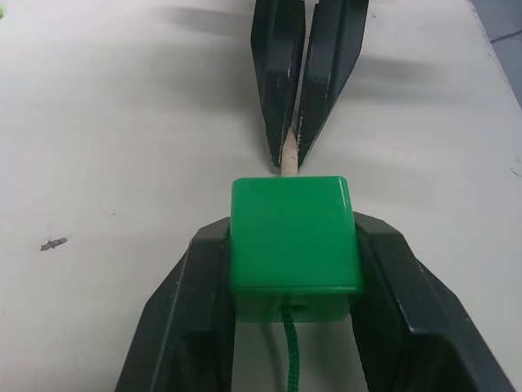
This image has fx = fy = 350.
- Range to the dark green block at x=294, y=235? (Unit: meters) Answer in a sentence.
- It's 0.076 m away.
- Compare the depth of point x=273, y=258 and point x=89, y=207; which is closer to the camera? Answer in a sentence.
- Point x=273, y=258 is closer to the camera.
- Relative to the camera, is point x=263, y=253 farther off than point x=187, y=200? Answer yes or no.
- No
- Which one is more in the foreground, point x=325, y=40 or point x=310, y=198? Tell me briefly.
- Point x=310, y=198, I think.
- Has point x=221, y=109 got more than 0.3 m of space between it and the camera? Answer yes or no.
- No
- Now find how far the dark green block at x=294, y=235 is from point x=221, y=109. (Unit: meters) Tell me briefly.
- Close to 0.074 m.
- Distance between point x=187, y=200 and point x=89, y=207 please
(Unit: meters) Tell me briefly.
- Just about 0.032 m.
